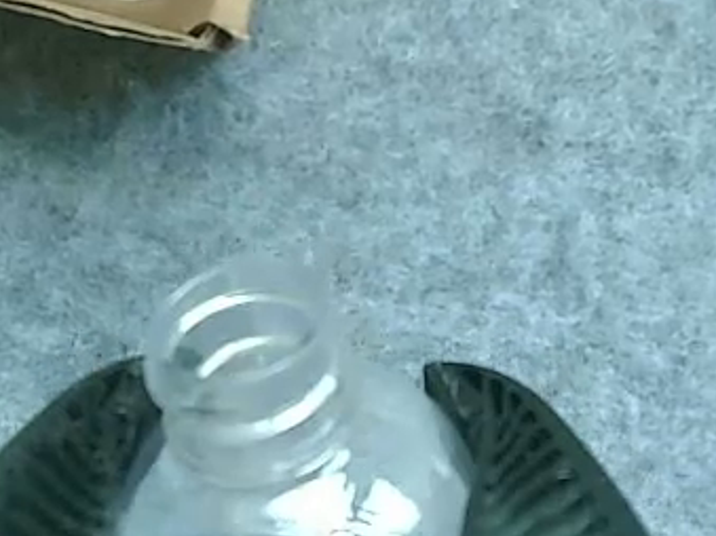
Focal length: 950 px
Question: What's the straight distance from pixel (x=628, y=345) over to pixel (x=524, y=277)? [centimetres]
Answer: ~3 cm.

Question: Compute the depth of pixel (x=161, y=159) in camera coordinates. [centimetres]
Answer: ~19 cm.

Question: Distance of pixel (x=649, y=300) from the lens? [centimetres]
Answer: ~21 cm.

